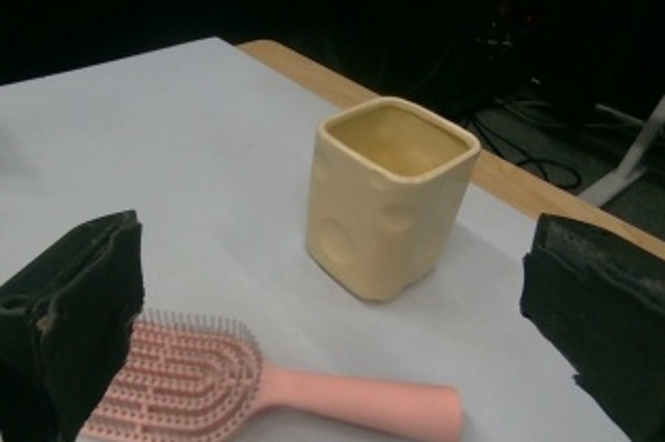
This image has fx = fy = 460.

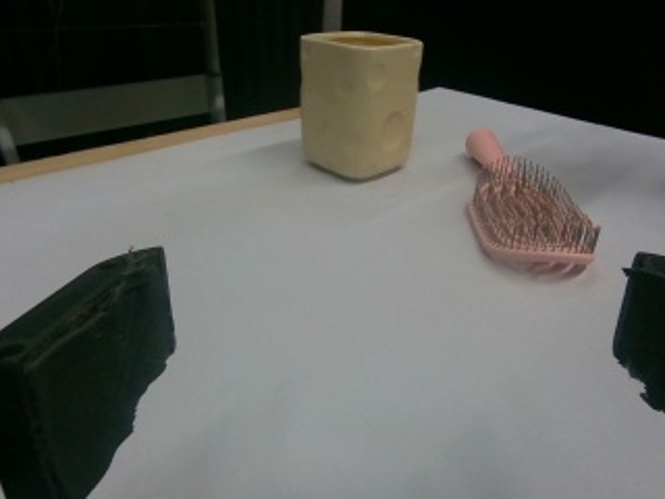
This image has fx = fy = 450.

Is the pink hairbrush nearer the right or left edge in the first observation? left
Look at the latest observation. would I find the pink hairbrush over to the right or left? right
